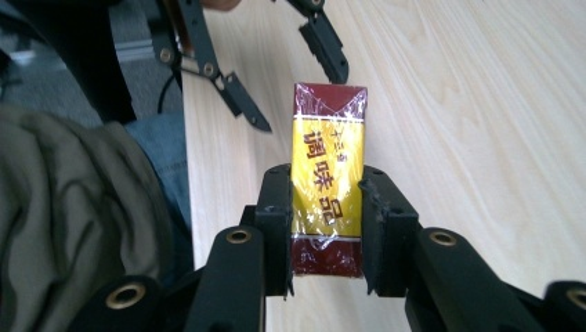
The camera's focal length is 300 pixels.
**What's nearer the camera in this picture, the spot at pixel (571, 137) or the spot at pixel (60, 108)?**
the spot at pixel (571, 137)

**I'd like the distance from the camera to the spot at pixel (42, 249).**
24.6 centimeters

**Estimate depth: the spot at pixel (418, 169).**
25.1 centimeters

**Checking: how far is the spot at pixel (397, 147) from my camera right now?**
26.0 centimeters

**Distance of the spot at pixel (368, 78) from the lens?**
29.3 centimeters

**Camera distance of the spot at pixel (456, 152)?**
25.7 centimeters

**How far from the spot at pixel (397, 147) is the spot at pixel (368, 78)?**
7.9 centimeters

